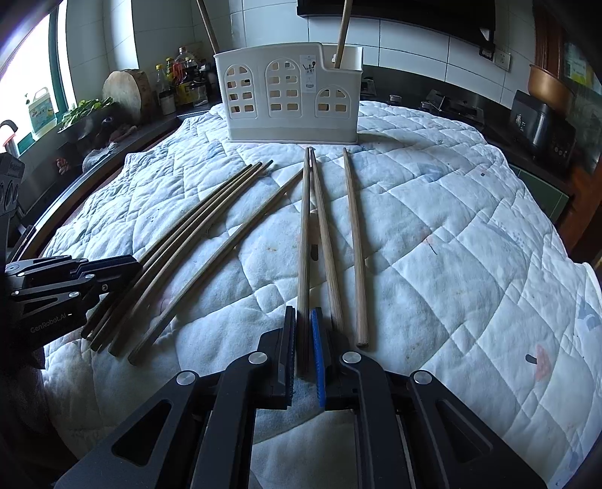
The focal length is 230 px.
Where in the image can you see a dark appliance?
(541, 123)

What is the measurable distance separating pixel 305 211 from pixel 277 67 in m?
0.198

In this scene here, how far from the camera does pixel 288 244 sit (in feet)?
0.536

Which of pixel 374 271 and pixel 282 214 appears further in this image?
pixel 282 214

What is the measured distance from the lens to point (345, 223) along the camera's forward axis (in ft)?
0.583

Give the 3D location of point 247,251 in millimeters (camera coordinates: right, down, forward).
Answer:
(-37, -3, 161)

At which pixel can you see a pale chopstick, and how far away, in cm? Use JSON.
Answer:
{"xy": [304, 233], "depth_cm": 16.6}

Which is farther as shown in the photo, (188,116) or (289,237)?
(188,116)

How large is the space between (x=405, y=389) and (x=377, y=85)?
116.1 cm

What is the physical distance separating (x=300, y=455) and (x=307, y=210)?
0.548 feet

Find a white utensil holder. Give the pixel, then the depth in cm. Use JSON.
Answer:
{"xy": [285, 93], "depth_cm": 23.9}

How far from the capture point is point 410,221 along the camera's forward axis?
17.8 cm

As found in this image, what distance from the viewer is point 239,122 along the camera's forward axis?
28.2 centimetres

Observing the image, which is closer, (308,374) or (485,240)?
(308,374)

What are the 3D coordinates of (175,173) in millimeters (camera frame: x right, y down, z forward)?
(-163, -109, 259)

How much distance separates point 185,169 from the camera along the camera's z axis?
26.2 centimetres

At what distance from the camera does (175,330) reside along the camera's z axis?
4.84 inches

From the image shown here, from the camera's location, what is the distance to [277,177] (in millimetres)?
228

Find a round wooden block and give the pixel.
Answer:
(125,91)

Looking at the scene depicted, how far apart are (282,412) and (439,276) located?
0.430 ft

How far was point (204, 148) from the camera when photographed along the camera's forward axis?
30.4 cm
